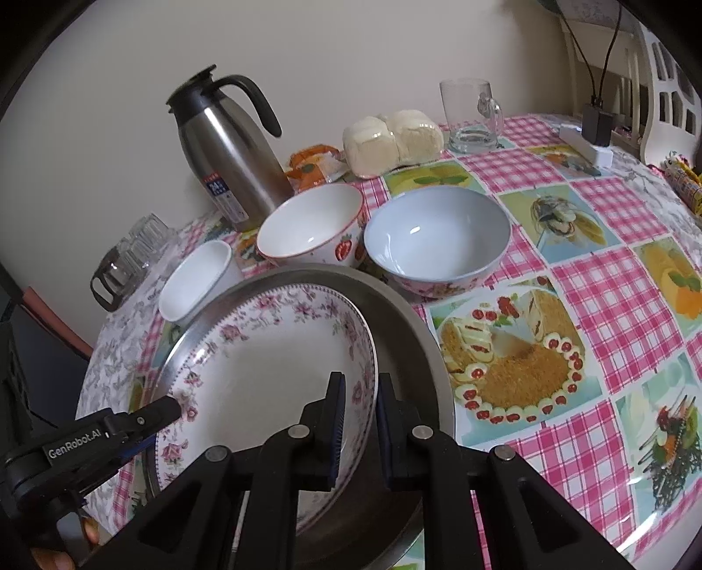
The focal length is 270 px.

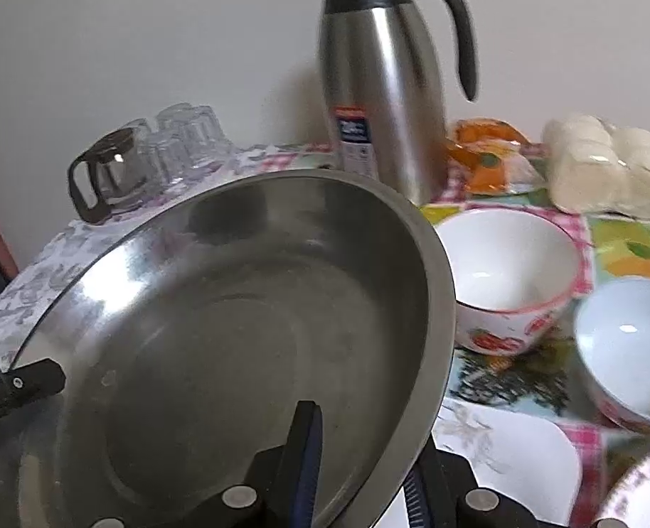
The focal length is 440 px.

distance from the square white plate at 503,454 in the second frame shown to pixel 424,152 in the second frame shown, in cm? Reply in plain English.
Straight-line distance, the square white plate at 503,454 in the second frame shown to pixel 424,152 in the second frame shown: 30.9 centimetres.

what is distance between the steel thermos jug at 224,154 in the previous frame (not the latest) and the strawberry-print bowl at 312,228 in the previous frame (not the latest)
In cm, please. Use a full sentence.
Taking depth into account, the steel thermos jug at 224,154 in the previous frame (not the latest) and the strawberry-print bowl at 312,228 in the previous frame (not the latest) are 19.1 centimetres apart.

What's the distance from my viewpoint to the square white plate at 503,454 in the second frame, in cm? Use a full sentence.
From the look of it, the square white plate at 503,454 in the second frame is 21.0 centimetres from the camera.

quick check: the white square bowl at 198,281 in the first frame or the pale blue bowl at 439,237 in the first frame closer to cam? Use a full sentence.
Weighing the white square bowl at 198,281 in the first frame against the pale blue bowl at 439,237 in the first frame for camera distance, the nearer is the pale blue bowl.

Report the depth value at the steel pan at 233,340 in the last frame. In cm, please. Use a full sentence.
The scene depth at the steel pan at 233,340 in the last frame is 18.8 centimetres.

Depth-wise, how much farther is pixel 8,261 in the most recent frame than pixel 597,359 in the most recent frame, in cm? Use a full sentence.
Seen from the camera, pixel 8,261 in the most recent frame lies further off than pixel 597,359 in the most recent frame by about 109.8 centimetres.

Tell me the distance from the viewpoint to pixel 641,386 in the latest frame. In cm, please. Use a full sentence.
From where the picture was taken, pixel 641,386 in the latest frame is about 21.9 centimetres away.

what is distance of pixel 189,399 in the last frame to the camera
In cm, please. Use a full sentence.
The estimated depth of pixel 189,399 in the last frame from the camera is 17.5 centimetres.

